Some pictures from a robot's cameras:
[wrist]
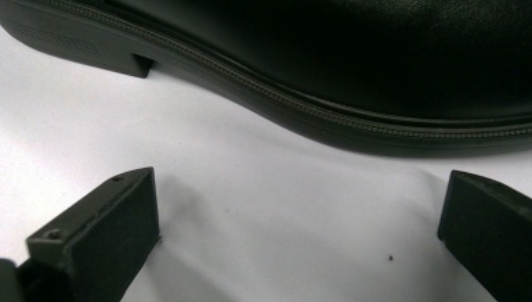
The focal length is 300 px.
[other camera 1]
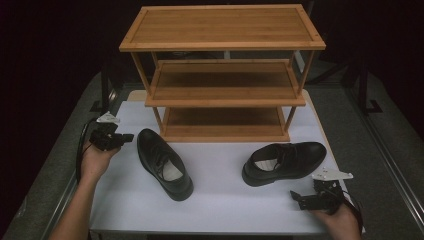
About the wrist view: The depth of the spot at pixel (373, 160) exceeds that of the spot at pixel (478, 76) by 27 millimeters.
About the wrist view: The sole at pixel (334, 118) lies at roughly 99 millimeters from the camera.
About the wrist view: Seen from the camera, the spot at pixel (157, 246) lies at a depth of 99 millimeters.
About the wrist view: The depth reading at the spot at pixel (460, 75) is 85 millimeters.
